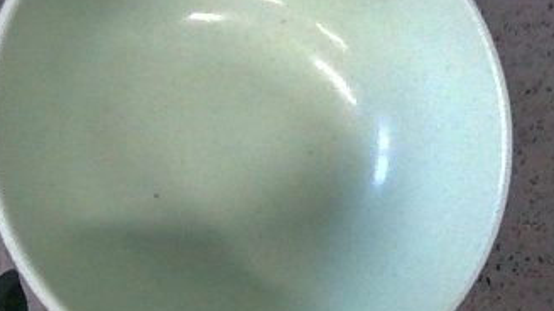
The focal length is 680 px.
How much more must the gripper move forward for its fingers to be level with the green bowl at [247, 134]? Round it.
Approx. 10 cm
